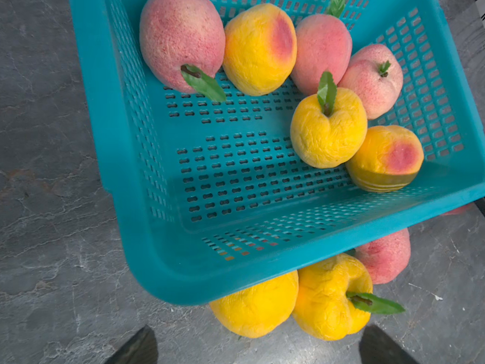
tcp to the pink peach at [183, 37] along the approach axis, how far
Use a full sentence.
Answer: The along-axis distance from the fingertips to the pink peach at [183, 37] works out to 158 mm.
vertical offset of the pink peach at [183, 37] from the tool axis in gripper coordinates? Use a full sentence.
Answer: The up/down offset of the pink peach at [183, 37] from the tool axis, in the end effector's frame, is 106 mm up.
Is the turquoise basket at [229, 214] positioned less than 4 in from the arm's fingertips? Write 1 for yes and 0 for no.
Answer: 0
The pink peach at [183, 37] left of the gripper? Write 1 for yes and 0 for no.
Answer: 1
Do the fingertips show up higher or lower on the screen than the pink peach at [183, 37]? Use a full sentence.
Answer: The fingertips are lower in the image.
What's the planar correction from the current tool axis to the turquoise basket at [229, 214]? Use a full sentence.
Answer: To center the turquoise basket at [229, 214] on the tool axis, the gripper moves 28 mm left and 37 mm down.
